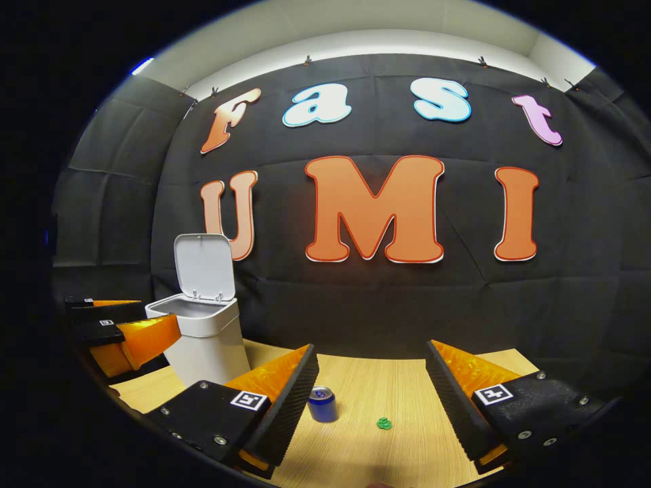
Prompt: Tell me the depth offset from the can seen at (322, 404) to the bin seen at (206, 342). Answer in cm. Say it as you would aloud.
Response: Seven centimetres

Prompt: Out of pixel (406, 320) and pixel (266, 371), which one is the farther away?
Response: Pixel (406, 320)

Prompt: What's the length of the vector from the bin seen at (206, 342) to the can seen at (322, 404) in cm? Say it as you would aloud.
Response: Twenty-eight centimetres

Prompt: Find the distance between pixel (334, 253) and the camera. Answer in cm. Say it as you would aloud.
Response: Sixty-one centimetres

